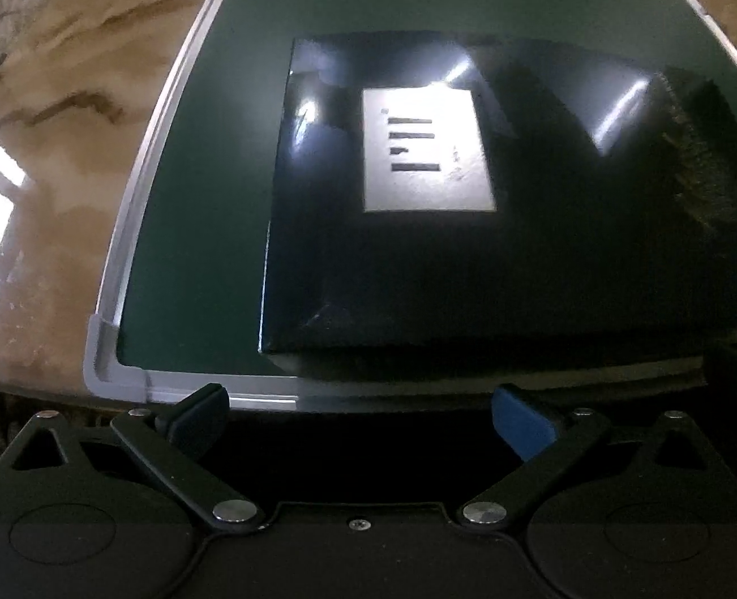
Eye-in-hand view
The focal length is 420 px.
[INFO] closer to viewer the point at 381,69 vs the point at 267,38: the point at 381,69
[INFO] range to the white barcode label at 426,151: 15.5 cm
[INFO] camera range to the point at 523,108: 16.4 cm
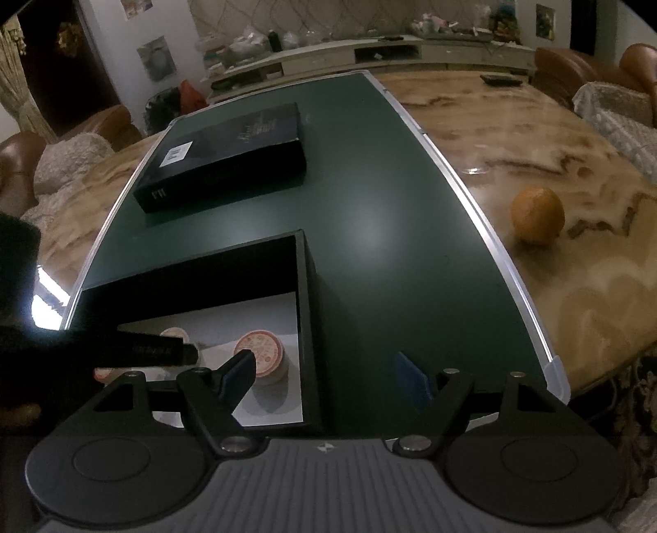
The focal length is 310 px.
[INFO] closer to viewer the orange at 536,215 vs the closed black box at 224,158: the orange
[INFO] range to the long dark green mat at 370,212: 32.8 cm
[INFO] camera range to the point at 528,304: 22.6 cm
